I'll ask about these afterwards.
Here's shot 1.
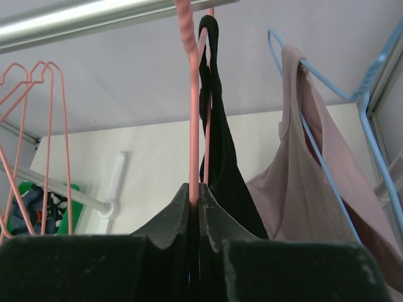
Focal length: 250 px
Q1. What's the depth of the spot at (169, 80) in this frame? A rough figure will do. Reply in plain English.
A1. Measured from the camera, the spot at (169, 80) is 65 centimeters away.

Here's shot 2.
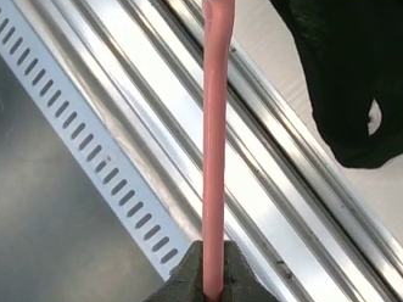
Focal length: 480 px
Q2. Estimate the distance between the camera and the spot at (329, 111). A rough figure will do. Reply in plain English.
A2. The spot at (329, 111) has a depth from the camera of 29 centimeters.

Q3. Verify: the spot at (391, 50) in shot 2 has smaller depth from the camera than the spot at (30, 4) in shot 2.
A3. Yes

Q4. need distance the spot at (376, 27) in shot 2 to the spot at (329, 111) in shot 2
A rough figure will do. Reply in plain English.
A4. Going straight from the spot at (376, 27) in shot 2 to the spot at (329, 111) in shot 2 covers 5 centimeters.

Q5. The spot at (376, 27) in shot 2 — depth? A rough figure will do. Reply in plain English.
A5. In camera coordinates, the spot at (376, 27) in shot 2 has a depth of 26 centimeters.

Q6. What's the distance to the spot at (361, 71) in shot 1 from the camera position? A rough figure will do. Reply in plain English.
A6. The camera is separated from the spot at (361, 71) in shot 1 by 57 centimeters.

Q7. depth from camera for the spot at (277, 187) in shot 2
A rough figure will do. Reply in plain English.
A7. The camera is separated from the spot at (277, 187) in shot 2 by 32 centimeters.

